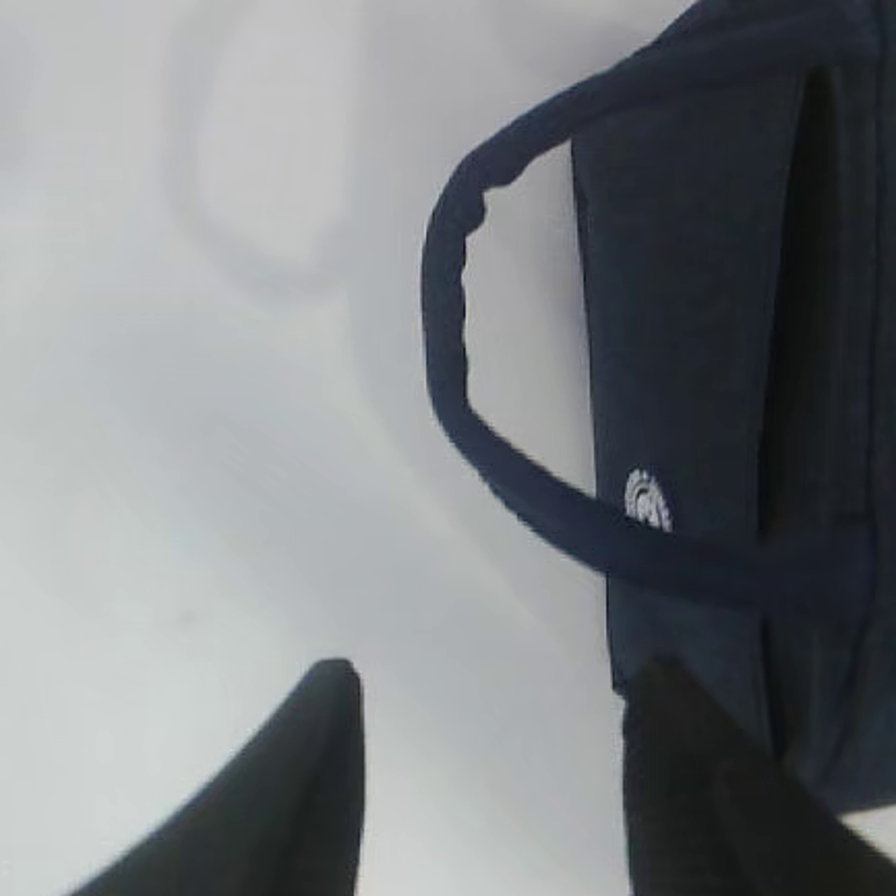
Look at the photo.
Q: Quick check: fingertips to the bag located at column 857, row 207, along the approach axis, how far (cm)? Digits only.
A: 11.5
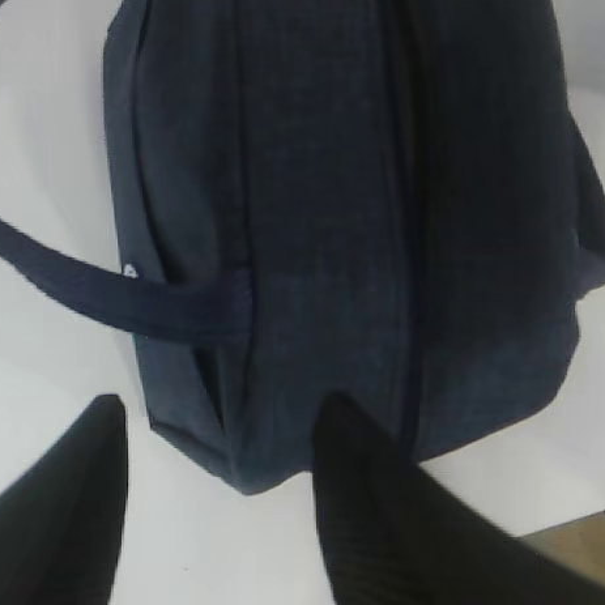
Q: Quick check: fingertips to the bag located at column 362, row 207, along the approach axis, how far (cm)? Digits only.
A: 8.3
